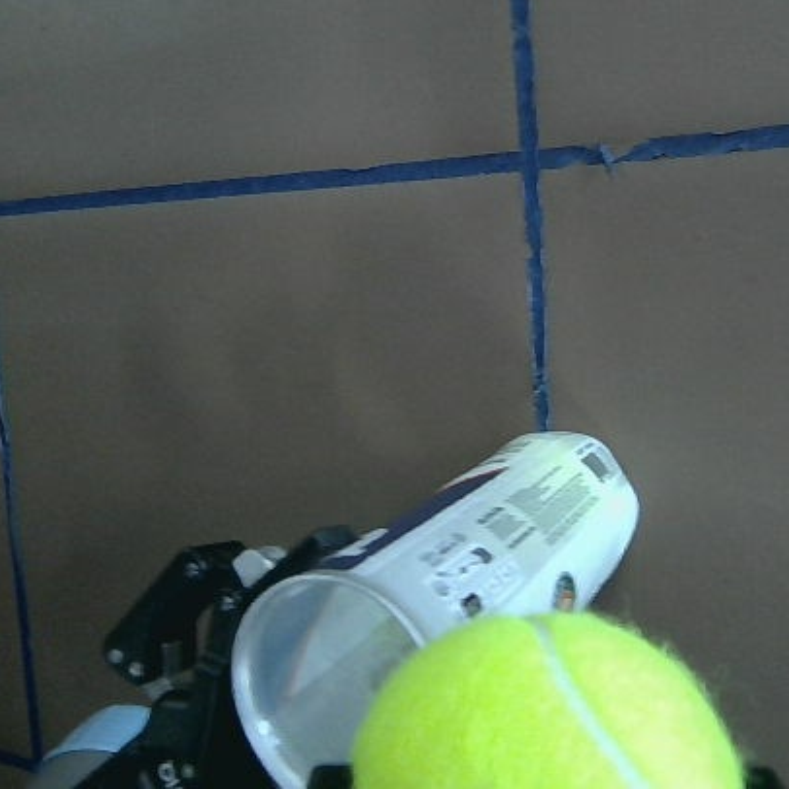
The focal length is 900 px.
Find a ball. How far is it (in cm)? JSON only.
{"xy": [550, 700], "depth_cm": 14.2}
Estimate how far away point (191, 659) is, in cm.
33.4
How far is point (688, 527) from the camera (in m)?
0.42
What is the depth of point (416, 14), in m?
0.46
